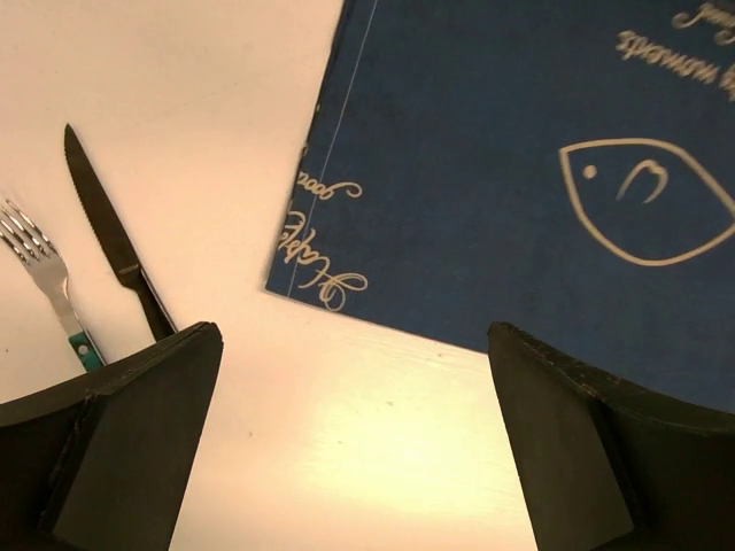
1. If I wanted my jaws lined up with the blue fish placemat located at (519, 161), how far would I slide sideways?
1: 13 cm to the right
2: 13 cm to the left
1
2. What is the fingertip distance to the fork located at (41, 261)?
1: 50 cm
2: 28 cm
3: 89 cm
2
3. Would you say the knife located at (108, 229) is less than 10 cm from the gripper's fingertips?
1: No
2: Yes
1
